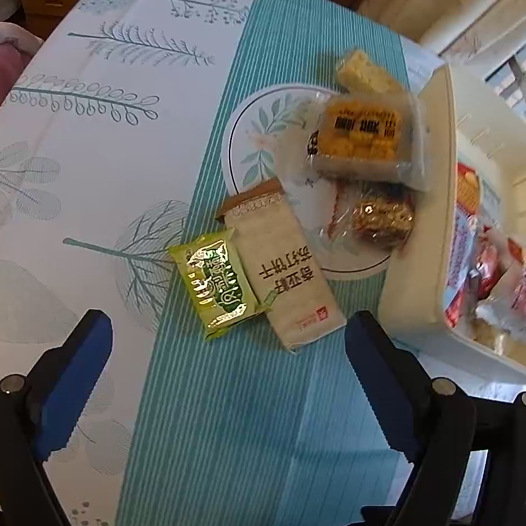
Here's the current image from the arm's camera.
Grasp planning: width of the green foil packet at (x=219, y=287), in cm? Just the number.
4.3

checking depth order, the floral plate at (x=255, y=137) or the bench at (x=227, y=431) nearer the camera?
bench

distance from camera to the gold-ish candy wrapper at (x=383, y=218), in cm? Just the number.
27.0

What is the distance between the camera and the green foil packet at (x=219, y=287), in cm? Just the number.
23.4

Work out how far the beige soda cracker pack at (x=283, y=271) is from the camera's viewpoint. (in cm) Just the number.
25.3

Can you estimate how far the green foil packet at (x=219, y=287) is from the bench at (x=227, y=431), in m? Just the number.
0.109

